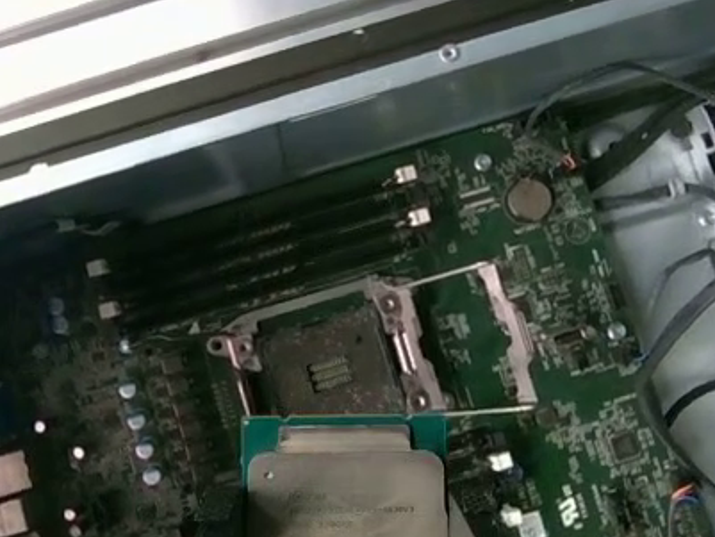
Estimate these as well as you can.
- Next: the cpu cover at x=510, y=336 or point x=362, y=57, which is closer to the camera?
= point x=362, y=57
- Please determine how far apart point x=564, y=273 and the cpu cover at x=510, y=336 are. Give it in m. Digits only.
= 0.040
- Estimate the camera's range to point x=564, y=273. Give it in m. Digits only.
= 0.343
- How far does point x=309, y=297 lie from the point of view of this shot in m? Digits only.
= 0.334
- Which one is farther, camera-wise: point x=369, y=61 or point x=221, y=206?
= point x=221, y=206
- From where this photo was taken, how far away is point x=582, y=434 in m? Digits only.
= 0.340
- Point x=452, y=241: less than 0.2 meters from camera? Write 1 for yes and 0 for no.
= 0
